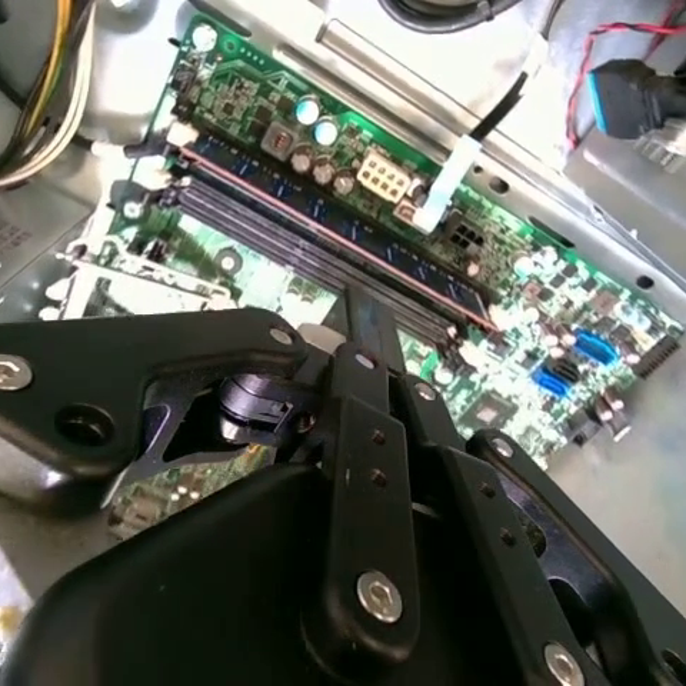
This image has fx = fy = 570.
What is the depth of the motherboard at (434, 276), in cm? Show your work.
Actual size ≈ 24.1 cm
Endpoints: (140, 157), (655, 367)
Size in pixels = √((655 - 140)² + (367 - 157)²) = 556 px
Depth = focal length × actual size / size in pixels = 570 × 24.1 / 556 = 24.7 cm
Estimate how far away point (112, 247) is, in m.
0.235
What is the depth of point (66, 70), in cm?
20.5
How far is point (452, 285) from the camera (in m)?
0.228
